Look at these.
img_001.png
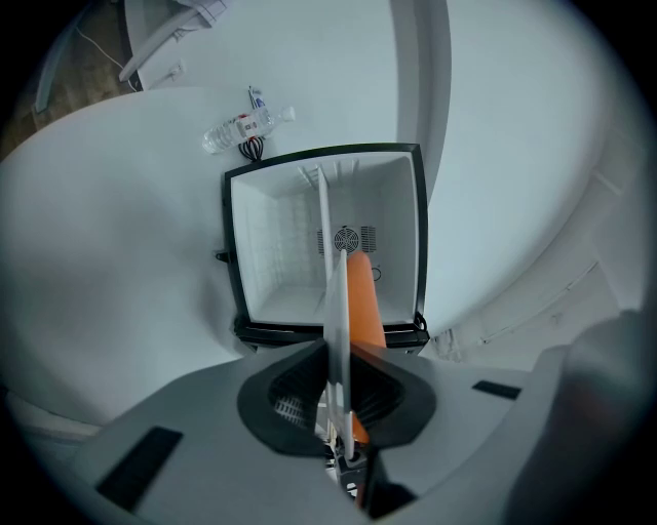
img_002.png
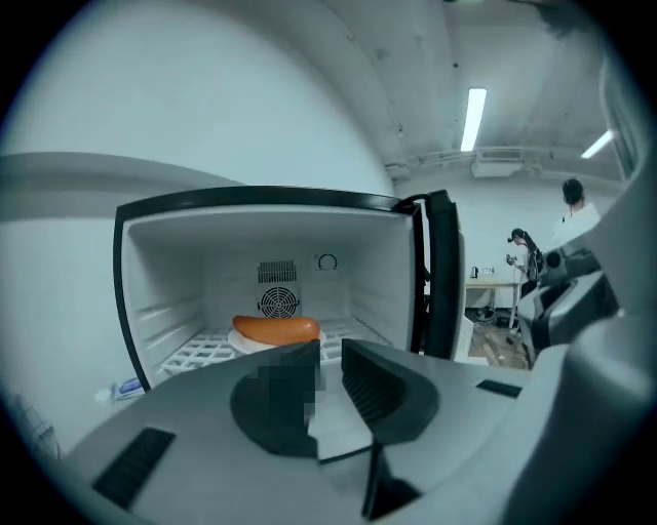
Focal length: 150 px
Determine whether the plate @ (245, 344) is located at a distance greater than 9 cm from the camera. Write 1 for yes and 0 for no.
1
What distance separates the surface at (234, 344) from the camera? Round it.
It's roughly 21 cm from the lens.
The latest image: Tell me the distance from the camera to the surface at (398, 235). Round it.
21 cm from the camera.
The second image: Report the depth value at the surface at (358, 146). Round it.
145 cm, roughly.
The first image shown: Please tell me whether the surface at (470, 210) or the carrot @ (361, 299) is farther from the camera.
The surface at (470, 210) is deeper.
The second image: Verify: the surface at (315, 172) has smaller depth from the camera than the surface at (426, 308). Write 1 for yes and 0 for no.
0
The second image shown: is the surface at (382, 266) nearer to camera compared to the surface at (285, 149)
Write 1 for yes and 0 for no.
1
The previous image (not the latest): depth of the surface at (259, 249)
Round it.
It's about 43 cm away.
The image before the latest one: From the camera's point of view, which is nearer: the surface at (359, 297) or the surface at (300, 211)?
The closer one is the surface at (359, 297).
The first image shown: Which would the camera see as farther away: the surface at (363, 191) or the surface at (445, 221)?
The surface at (445, 221) is deeper.
